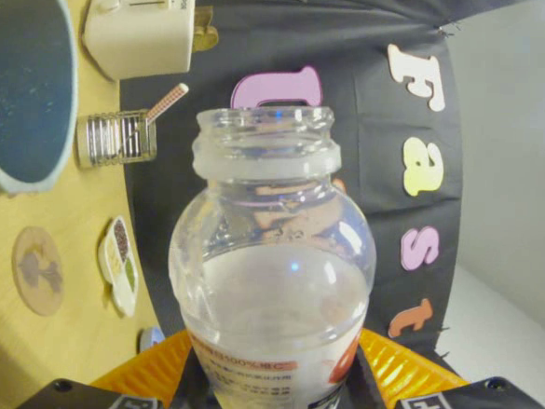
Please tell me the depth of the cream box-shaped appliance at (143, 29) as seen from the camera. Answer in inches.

roughly 12 inches

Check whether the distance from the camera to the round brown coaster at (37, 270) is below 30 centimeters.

yep

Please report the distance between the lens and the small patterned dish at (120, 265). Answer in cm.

roughly 38 centimeters

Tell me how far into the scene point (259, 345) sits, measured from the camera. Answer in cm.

roughly 8 centimeters

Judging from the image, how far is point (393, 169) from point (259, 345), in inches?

roughly 44 inches

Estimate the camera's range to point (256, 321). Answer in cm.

roughly 8 centimeters

